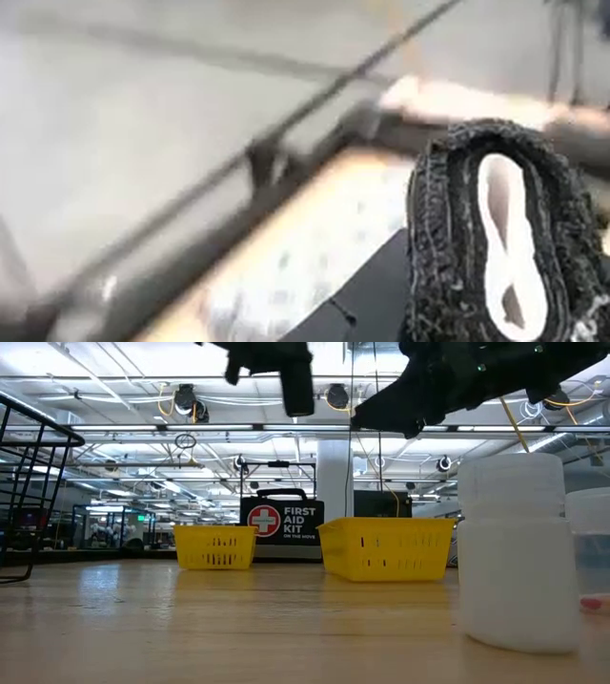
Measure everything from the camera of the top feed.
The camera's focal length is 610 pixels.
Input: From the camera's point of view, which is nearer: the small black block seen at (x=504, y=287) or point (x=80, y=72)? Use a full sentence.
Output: Looking at the small black block seen at (x=504, y=287) and point (x=80, y=72), the camera sits closer to the small black block seen at (x=504, y=287).
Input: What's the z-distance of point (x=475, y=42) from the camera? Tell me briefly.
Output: Point (x=475, y=42) appears at a camera distance of 301.2 centimeters.
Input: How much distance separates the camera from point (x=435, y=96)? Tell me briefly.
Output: Point (x=435, y=96) lies at roughly 75.4 centimeters from the camera.
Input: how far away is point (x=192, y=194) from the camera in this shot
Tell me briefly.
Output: Point (x=192, y=194) sits 224.9 centimeters from the camera.
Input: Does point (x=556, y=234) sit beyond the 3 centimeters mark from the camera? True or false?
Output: True
